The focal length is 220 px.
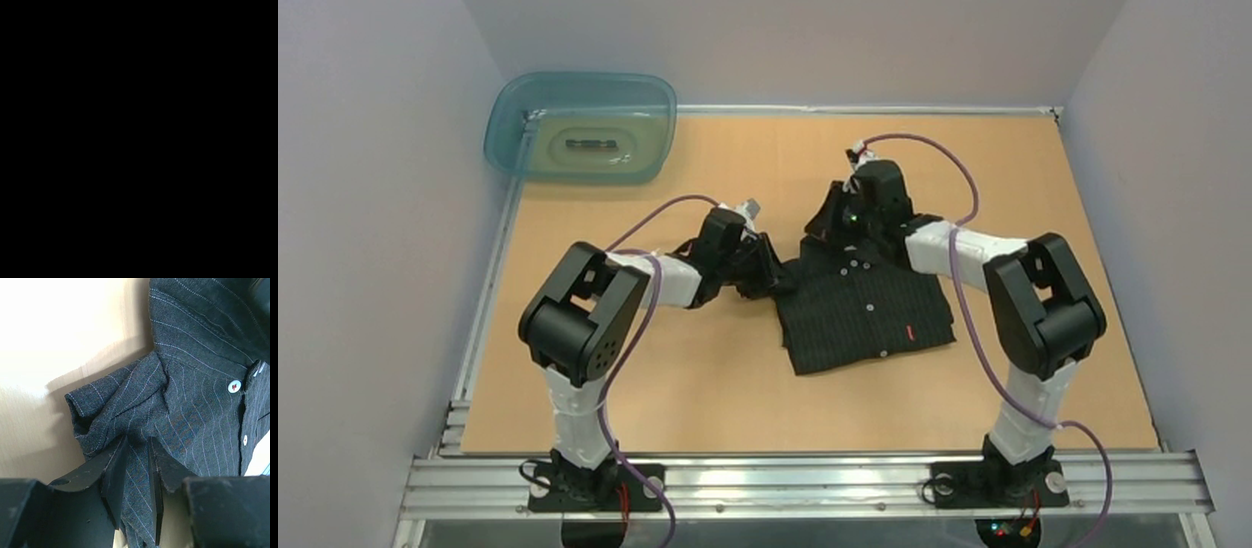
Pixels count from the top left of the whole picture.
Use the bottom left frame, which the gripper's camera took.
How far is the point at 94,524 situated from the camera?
73 mm

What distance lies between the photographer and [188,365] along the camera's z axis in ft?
0.466

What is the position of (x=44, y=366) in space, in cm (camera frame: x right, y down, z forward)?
(-4.3, -2.2, 10.6)

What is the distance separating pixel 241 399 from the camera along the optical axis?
194 mm

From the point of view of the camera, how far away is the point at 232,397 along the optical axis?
0.596ft

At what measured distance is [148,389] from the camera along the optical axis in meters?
0.130

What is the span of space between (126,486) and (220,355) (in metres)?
0.112

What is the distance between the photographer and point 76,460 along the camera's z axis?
5.19 inches

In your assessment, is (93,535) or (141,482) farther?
(141,482)

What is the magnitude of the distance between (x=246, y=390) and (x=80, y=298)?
0.492 feet

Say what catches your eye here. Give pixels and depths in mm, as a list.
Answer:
- shirt (200, 402): 161 mm
- table (31, 345): 99 mm

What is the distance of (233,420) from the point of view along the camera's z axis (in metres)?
0.202

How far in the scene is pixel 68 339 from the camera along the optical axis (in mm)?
110

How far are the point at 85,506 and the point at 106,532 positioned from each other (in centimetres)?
3.8

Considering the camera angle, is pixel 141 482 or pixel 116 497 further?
pixel 141 482

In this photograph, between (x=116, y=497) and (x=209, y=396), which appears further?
(x=209, y=396)

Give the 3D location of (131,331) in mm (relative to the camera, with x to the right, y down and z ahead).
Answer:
(-2, -50, 135)

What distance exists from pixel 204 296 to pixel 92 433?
9.7 cm
